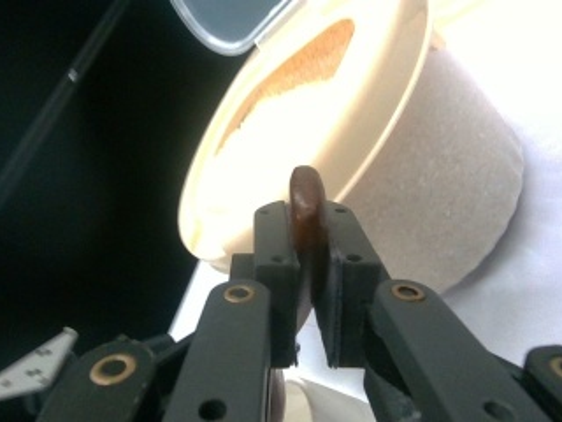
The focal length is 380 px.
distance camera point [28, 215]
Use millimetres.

It's about 1008mm away.

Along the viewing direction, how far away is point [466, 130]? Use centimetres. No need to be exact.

Approximately 19cm.

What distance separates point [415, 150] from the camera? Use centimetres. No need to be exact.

Maybe 17cm.

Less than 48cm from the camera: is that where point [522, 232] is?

yes

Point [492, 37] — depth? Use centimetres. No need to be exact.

Somewhere near 32cm.

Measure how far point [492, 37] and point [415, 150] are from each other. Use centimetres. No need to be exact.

Somewhere around 22cm.

